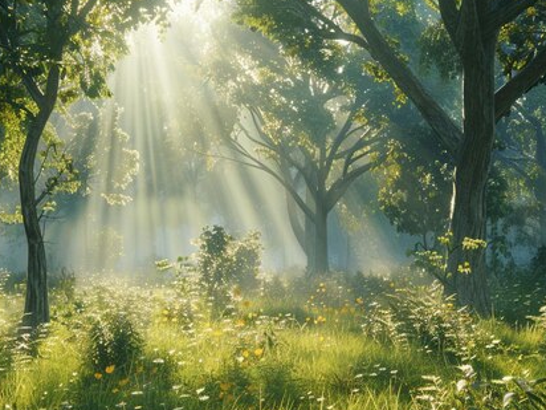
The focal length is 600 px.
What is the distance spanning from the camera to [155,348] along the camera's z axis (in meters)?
7.14

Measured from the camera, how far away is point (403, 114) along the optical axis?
26.6 metres

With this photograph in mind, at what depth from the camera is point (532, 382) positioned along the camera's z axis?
3379mm

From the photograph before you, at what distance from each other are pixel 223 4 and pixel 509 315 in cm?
2182

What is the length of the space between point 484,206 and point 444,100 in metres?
19.4

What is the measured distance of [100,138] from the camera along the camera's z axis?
35.6 meters

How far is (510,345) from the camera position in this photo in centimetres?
729

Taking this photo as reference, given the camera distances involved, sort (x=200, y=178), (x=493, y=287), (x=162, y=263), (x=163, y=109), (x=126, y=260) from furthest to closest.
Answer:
(x=126, y=260) > (x=200, y=178) > (x=163, y=109) > (x=493, y=287) > (x=162, y=263)

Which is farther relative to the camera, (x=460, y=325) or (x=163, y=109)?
(x=163, y=109)

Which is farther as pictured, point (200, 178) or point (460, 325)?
point (200, 178)

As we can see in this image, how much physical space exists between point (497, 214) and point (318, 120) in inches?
336

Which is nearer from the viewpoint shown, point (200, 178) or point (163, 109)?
point (163, 109)

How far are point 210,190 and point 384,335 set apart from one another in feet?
167

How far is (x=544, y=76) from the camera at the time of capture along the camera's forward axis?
10.9 meters

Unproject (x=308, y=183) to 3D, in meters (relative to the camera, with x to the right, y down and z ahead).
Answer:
(1.64, -0.99, 27.85)

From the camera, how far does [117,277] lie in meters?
31.2

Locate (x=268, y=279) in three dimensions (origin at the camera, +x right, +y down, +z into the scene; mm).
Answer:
(-178, 2989, 24229)

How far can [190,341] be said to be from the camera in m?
7.44

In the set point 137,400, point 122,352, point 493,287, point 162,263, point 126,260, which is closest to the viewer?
point 137,400

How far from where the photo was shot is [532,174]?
106 feet

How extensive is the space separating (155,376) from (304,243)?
96.7ft

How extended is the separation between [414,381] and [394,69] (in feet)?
23.2

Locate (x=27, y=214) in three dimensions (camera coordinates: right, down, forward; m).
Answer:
(-3.86, 0.14, 9.58)
